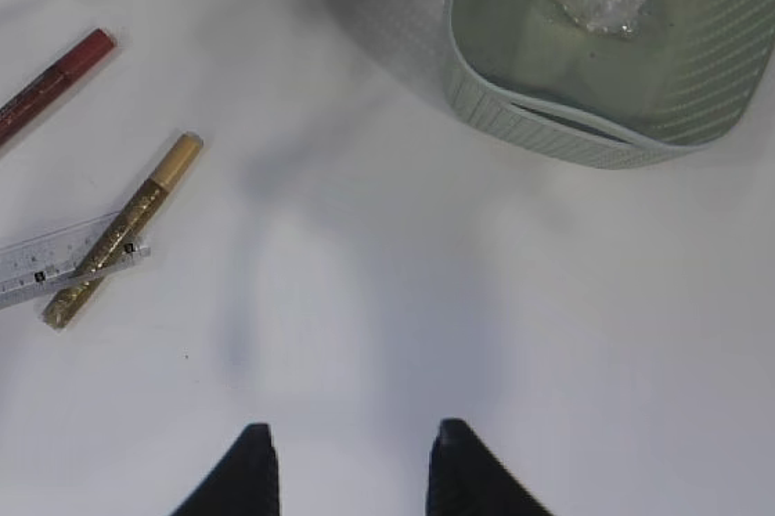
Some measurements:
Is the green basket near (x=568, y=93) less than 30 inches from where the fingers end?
yes
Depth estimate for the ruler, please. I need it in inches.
Depth: 15.1 inches.
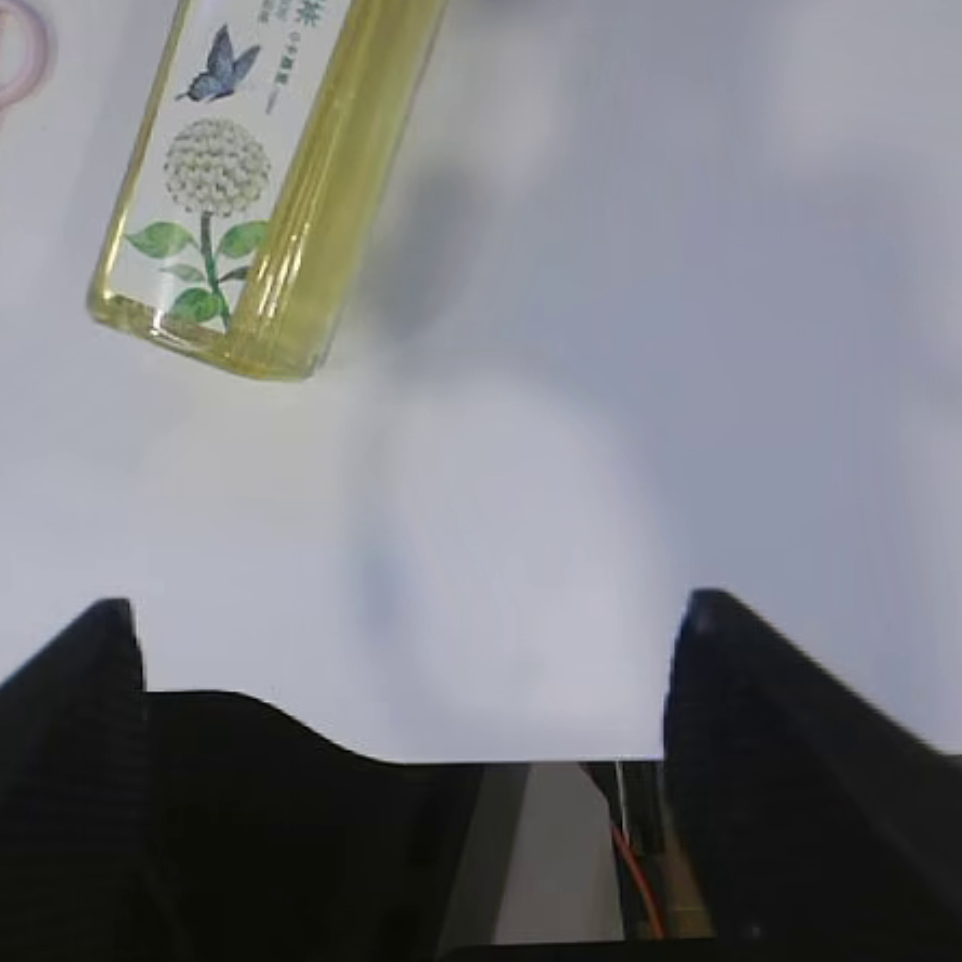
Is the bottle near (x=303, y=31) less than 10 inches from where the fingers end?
yes
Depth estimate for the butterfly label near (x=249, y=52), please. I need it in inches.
Depth: 10.7 inches.
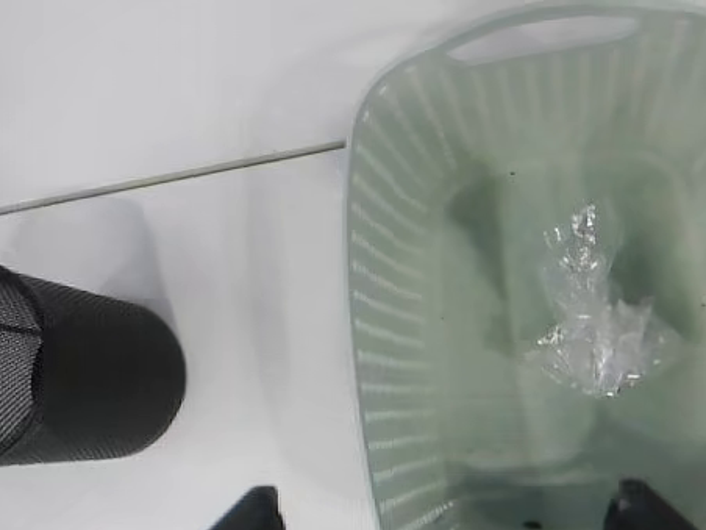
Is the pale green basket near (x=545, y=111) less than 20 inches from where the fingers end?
yes
